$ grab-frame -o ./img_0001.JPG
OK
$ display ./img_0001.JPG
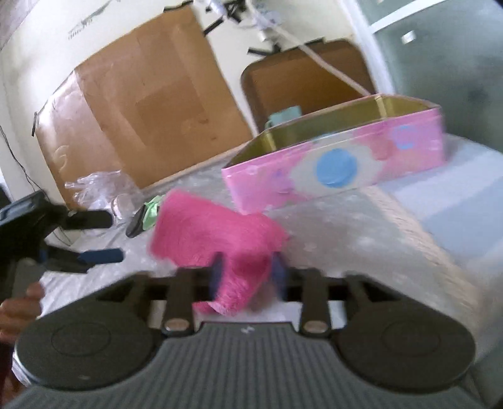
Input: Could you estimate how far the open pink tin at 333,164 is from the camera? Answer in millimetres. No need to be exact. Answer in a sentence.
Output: That's 271 mm.
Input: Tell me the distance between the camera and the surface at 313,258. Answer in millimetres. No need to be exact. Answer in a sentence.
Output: The camera is 181 mm from the surface at 313,258.
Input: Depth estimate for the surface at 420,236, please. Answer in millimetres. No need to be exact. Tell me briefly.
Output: Roughly 144 mm from the viewpoint.
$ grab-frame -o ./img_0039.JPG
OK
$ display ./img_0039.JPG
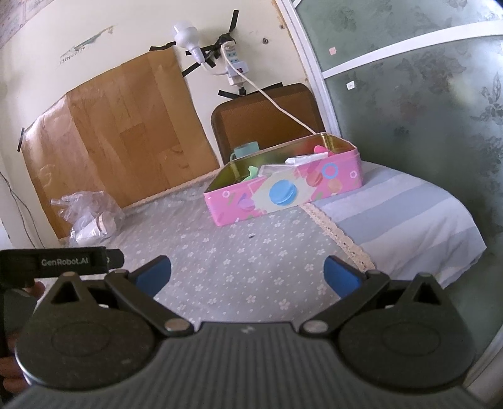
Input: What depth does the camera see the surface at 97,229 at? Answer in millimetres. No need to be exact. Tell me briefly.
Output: 635 mm or so.
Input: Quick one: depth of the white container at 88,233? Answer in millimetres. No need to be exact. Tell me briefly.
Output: Approximately 633 mm.
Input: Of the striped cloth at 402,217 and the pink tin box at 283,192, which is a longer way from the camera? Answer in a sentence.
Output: The pink tin box, it's more distant.
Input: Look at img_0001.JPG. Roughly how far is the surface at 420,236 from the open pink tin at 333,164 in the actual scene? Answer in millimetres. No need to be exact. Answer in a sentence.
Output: They're about 150 mm apart.
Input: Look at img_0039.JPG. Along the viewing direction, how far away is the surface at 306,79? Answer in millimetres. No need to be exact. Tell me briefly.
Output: Somewhere near 728 mm.
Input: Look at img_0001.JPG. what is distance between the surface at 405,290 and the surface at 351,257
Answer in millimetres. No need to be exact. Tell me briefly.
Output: Close to 53 mm.
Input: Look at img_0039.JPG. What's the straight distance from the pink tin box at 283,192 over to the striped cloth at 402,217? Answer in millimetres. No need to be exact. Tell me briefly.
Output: approx 202 mm
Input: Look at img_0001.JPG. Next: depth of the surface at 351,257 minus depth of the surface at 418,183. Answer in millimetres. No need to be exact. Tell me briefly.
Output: -31 mm, approximately.
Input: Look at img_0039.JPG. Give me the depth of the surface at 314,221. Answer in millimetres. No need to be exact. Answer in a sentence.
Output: It's roughly 332 mm from the lens.
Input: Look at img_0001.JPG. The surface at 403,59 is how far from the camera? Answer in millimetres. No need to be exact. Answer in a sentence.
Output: It's about 369 mm away.
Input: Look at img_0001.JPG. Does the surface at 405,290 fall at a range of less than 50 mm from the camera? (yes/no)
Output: No
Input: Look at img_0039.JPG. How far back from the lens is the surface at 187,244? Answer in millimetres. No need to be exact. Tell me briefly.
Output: About 406 mm from the camera.
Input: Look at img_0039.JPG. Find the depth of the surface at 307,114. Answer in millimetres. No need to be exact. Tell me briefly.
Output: 741 mm.
